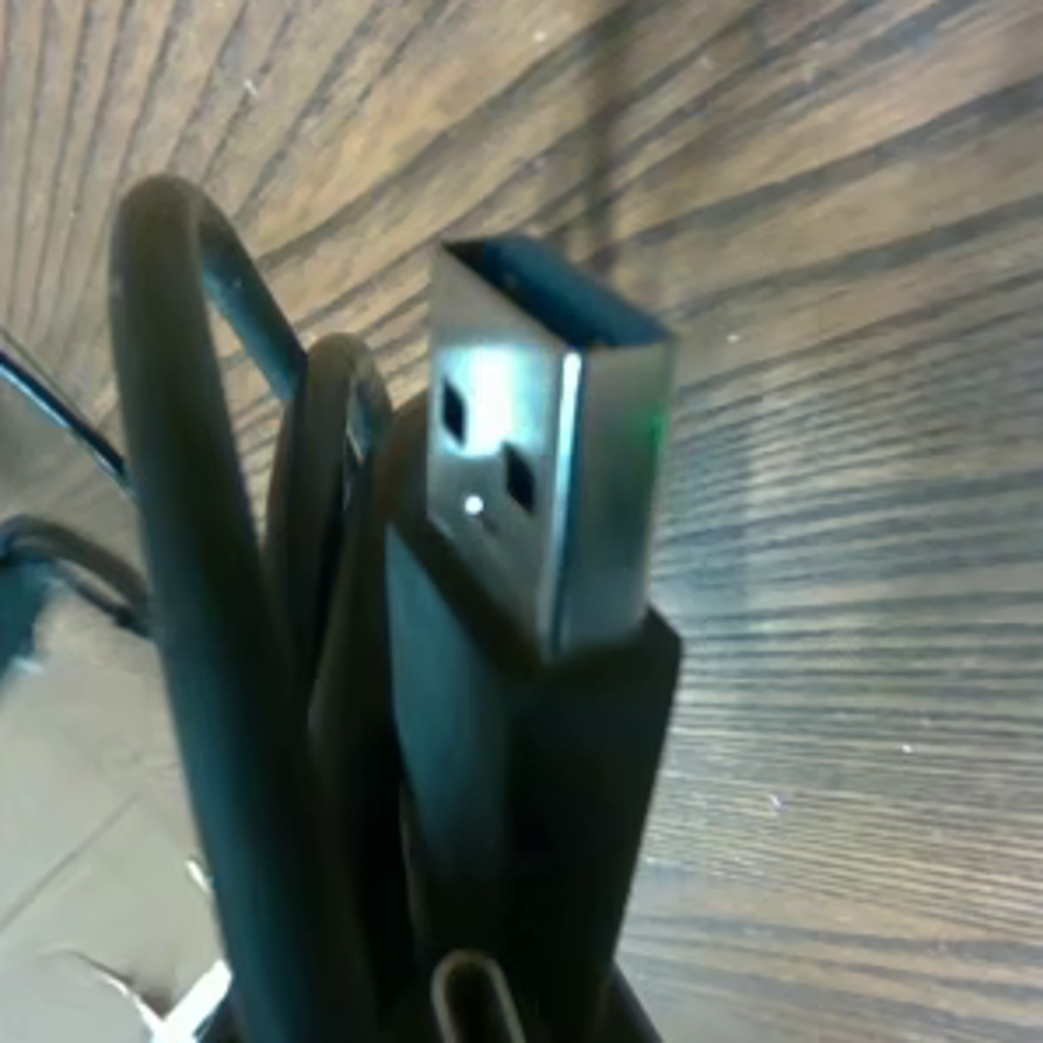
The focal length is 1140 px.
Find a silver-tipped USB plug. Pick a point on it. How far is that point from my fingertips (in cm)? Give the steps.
Where the fingertips would meet: at (470, 936), depth ≈ 9.5 cm
Silver-tipped USB plug: at (558, 372), depth ≈ 7.3 cm
Ahead = object depth - fingertip depth = 7.3 - 9.5 = -2.2 cm
Right of the fingertips ≈ 0.6 cm
Down from the fingertips ≈ -4.4 cm
Straight-line distance = √(ahead² + right² + down²) = √((-2.2)² + 0.6² + (-4.4)²) = 5.0 cm
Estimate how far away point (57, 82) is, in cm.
19.0
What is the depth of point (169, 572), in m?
0.065
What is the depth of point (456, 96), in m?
0.133
